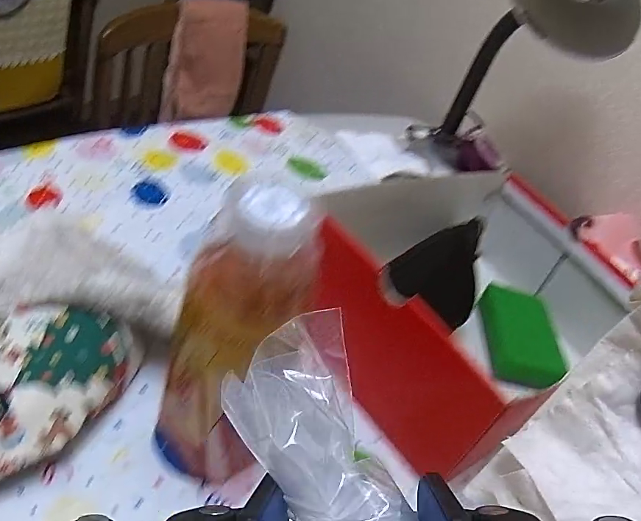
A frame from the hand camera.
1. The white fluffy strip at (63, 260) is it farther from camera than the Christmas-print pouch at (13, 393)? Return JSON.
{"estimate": true}
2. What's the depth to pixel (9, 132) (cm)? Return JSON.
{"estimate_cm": 167.7}
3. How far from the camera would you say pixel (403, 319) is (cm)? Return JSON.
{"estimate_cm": 33.5}
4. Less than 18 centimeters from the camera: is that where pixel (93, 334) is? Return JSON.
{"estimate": false}
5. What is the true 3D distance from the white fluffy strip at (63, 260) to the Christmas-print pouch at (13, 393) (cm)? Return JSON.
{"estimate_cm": 15.7}
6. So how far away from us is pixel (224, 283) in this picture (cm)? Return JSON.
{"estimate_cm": 23.4}
